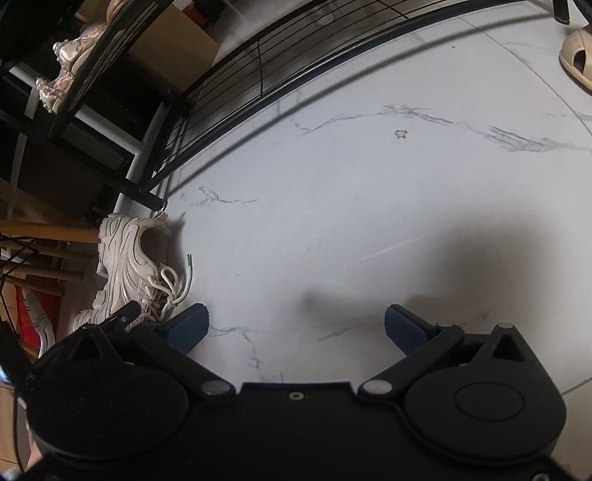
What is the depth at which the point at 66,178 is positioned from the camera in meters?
0.514

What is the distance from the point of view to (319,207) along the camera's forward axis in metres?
0.251

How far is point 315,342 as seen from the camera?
0.202 m

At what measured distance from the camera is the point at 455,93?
0.210m

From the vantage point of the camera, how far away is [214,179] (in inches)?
14.99

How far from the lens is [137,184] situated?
40.9 centimetres

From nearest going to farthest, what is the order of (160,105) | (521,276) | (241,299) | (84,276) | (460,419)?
(460,419), (521,276), (241,299), (160,105), (84,276)

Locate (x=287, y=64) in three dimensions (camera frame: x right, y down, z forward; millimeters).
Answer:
(-17, -310, 408)

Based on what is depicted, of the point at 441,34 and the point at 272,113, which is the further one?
the point at 272,113

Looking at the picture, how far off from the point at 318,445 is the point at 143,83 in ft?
2.287

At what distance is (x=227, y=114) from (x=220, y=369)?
1.374 feet

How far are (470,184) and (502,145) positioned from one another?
0.161ft

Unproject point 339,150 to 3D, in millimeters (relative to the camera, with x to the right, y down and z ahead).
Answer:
(42, -93, 266)

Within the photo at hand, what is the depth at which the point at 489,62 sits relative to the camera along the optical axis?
195 millimetres

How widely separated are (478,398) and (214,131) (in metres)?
0.366

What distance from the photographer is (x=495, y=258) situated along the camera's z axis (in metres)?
0.149

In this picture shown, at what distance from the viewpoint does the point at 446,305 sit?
0.521ft

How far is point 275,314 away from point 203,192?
0.775ft

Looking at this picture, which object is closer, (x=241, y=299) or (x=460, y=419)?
(x=460, y=419)

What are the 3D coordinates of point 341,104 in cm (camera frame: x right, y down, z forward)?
(5.2, -16.2, 29.2)

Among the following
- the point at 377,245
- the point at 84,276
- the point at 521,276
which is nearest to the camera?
the point at 521,276

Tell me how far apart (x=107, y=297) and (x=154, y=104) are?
1.627ft

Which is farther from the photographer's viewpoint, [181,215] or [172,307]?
[181,215]
